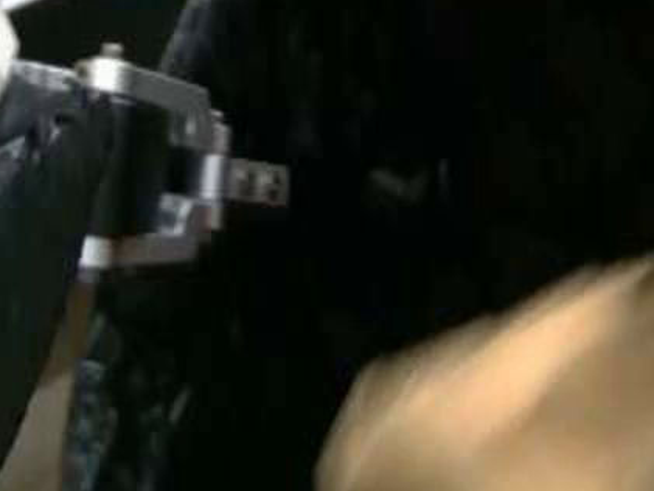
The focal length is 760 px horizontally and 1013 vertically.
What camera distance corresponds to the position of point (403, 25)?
234 mm

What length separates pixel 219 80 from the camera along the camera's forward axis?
0.236 metres

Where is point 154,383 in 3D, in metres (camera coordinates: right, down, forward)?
(-0.053, 0.031, 0.241)

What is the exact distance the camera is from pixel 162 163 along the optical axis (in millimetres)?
209

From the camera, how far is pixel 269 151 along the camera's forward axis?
0.251 meters

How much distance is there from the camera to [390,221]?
0.275 m

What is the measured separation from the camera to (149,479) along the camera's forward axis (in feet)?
0.777

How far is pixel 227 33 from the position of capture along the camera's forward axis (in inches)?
9.10

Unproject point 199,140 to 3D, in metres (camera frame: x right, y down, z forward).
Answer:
(-0.036, -0.023, 0.218)

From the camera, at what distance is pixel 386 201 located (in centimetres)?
27.0

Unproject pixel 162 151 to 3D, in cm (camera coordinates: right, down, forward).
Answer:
(-4.5, -2.0, 20.8)

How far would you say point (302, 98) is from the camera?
0.246 meters
